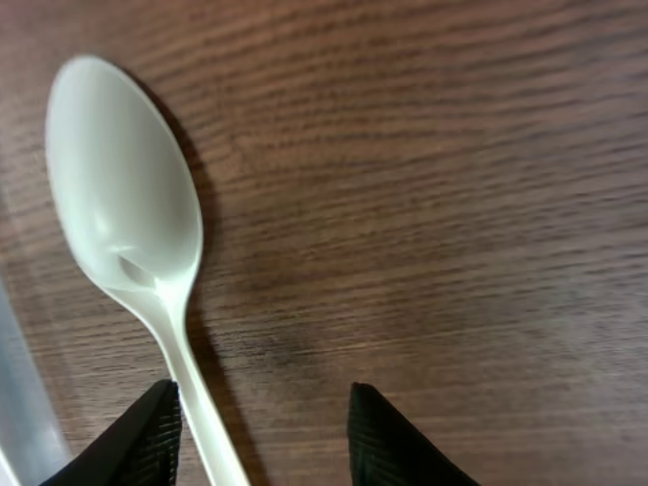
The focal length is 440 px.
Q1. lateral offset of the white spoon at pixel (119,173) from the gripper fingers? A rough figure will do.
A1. left by 0.03 meters

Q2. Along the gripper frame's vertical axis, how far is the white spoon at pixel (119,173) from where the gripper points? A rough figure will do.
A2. up by 0.04 meters

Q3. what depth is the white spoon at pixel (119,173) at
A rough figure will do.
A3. 0.10 meters

